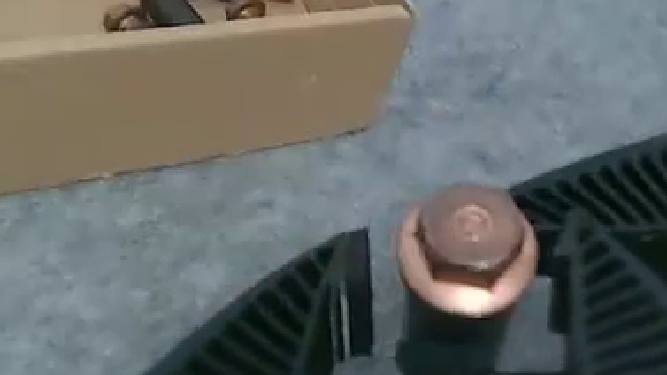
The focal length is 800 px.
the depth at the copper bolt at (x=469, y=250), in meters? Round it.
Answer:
0.12 meters from the camera.
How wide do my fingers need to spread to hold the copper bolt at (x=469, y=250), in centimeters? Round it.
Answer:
2 centimeters wide.
